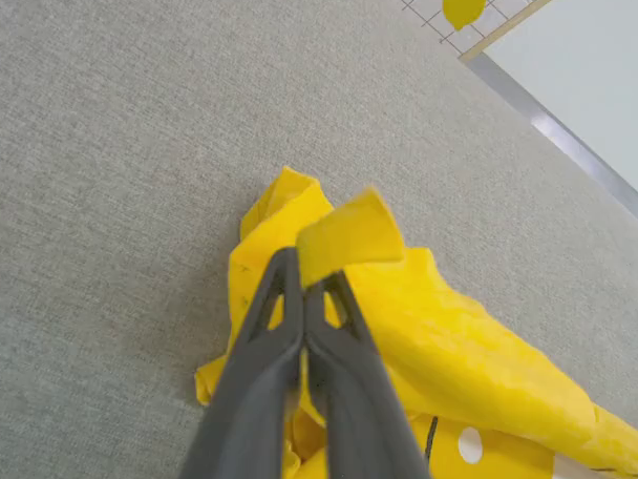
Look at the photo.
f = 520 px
- How far is it from pixel (123, 55) over to pixel (626, 33)? (Unit: cm) Round it. Reply in plain English.
- Straight-line distance, pixel (123, 55) to pixel (626, 33): 122 centimeters.
- Pixel (267, 64) to pixel (162, 381), how far? (Unit: cm) Round it. Reply in plain English.
- A string stretched from pixel (267, 64) to pixel (162, 381) would measure 18 centimeters.
- Find the real distance, not the image one, between pixel (564, 192) and pixel (171, 338). (Unit: cm) Round it. Reply in plain English.
- The vector from pixel (564, 192) to pixel (171, 338) has a length of 40 centimeters.
- Judging by depth only, is pixel (564, 192) nearer to the viewer than pixel (123, 55)?
- No.
